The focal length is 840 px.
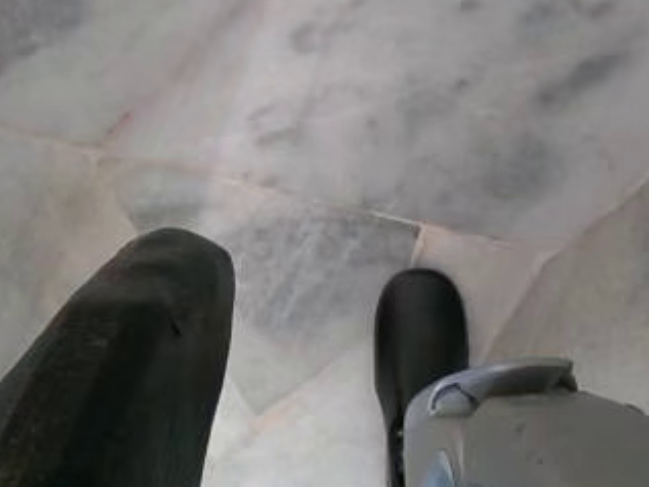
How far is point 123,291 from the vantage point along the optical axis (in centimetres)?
8.0

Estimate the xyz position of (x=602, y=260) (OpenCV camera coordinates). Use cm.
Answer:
(21.2, 1.3, 61.5)

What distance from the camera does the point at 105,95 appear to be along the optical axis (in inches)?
25.54

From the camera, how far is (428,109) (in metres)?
0.620

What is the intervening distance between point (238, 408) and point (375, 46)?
0.296 meters

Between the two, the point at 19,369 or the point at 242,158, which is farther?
the point at 242,158

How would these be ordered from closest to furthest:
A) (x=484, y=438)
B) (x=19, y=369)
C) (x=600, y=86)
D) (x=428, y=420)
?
(x=19, y=369) < (x=484, y=438) < (x=428, y=420) < (x=600, y=86)

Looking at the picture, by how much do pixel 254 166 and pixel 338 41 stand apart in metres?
0.114

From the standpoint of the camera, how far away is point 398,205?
0.626 metres

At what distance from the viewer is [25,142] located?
0.659m

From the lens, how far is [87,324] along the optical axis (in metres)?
0.075

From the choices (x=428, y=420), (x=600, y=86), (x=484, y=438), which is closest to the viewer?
(x=484, y=438)

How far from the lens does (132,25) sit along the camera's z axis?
25.31 inches

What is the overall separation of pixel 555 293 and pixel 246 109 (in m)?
0.274

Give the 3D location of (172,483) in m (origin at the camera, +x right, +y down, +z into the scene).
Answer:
(-0.014, 0.022, 0.079)

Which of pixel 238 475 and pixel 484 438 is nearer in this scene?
pixel 484 438

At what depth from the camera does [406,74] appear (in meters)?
0.620

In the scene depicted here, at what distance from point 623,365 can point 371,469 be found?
0.209m

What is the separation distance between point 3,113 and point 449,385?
0.467 m

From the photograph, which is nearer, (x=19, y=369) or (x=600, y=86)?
(x=19, y=369)

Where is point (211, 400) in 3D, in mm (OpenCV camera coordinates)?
(-13, 18, 97)

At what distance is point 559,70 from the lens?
61.0 cm
